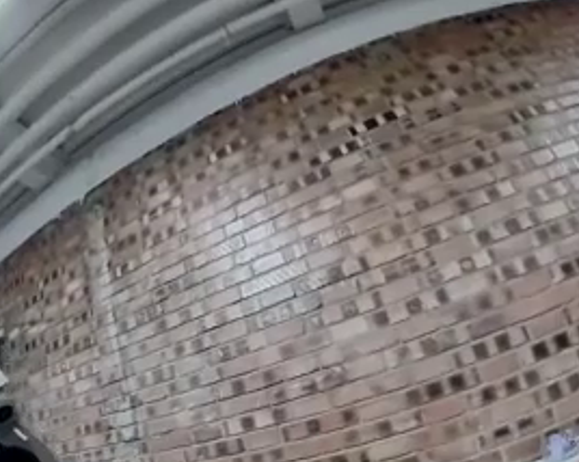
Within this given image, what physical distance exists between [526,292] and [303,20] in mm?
1468

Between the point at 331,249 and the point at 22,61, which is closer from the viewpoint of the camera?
the point at 331,249

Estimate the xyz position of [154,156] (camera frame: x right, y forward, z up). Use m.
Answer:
(-0.612, 1.469, 0.366)

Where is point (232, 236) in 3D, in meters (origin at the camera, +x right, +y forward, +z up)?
(-0.204, 1.174, -0.016)

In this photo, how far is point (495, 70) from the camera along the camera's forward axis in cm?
119.4

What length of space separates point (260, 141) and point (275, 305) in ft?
2.19

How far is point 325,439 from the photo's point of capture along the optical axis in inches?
31.92

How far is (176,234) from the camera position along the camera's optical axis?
1.25m

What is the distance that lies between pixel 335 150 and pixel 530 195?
2.173ft

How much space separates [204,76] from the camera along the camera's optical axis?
62.46 inches

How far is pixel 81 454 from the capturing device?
959mm

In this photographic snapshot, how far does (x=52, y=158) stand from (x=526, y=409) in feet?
8.03

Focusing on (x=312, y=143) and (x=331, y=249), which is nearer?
(x=331, y=249)

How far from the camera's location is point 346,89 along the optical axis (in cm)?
132.0

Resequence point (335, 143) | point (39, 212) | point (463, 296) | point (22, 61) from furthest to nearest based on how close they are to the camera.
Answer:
point (39, 212)
point (22, 61)
point (335, 143)
point (463, 296)

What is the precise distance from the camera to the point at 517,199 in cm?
97.0

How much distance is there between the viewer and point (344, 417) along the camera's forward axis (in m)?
0.83

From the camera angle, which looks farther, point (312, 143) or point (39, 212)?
point (39, 212)

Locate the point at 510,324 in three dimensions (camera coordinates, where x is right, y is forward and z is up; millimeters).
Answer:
(636, 825, -232)

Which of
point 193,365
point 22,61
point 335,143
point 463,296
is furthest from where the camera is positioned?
point 22,61

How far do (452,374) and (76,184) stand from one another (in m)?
1.88

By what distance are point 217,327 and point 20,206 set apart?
1.67m

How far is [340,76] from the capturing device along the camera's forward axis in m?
1.36
